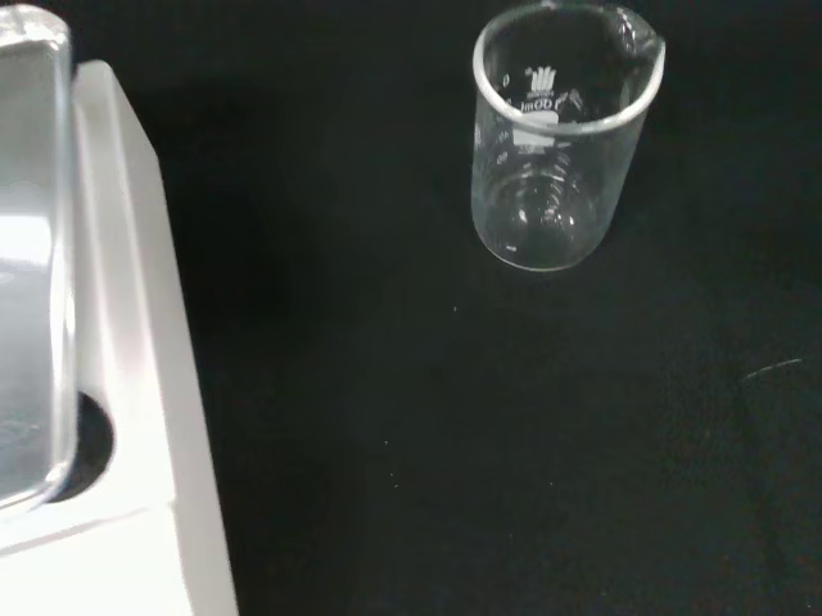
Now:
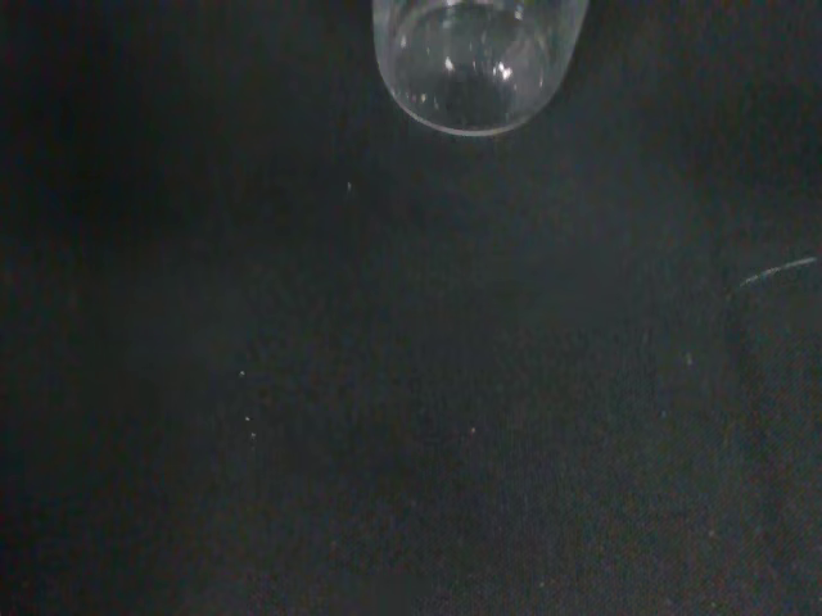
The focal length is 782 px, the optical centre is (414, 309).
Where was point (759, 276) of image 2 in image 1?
[758, 373]
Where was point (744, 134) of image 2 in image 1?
[744, 268]
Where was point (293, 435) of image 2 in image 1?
[425, 485]
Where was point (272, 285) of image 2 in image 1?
[406, 380]
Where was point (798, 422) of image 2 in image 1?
[789, 479]
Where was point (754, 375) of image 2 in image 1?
[755, 444]
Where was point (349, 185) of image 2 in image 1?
[457, 309]
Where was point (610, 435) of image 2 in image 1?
[650, 487]
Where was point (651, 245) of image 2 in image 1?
[677, 350]
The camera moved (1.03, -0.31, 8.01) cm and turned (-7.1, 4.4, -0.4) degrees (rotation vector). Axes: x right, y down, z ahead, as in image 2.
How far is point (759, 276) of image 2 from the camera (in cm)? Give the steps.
In image 1: (758, 373)
Lens distortion: small
Corrected for the turn = (758, 373) rotated by (7.1, -4.4, 0.4) degrees = (688, 278)
Shift in x = 688 - 759 = -71 px
Pixels from centre = 688 - 414 = 274 px
Depth = (focal length * move right - pixels from centre * move ahead) / shift = (782 * 1.03 - 274 * 8.01) / (-71) = (805.46 - 2194.74) / (-71) = -1389.28 / (-71) = 19.6 cm
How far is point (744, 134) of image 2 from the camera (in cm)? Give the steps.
In image 1: (744, 268)
Lens distortion: small
Corrected for the turn = (744, 268) rotated by (7.1, -4.4, 0.4) degrees = (680, 174)
Shift in x = 680 - 744 = -64 px
Pixels from centre = 680 - 414 = 266 px
Depth = (focal length * move right - pixels from centre * move ahead) / shift = (782 * 1.03 - 266 * 8.01) / (-64) = (805.46 - 2130.66) / (-64) = -1325.2 / (-64) = 20.7 cm
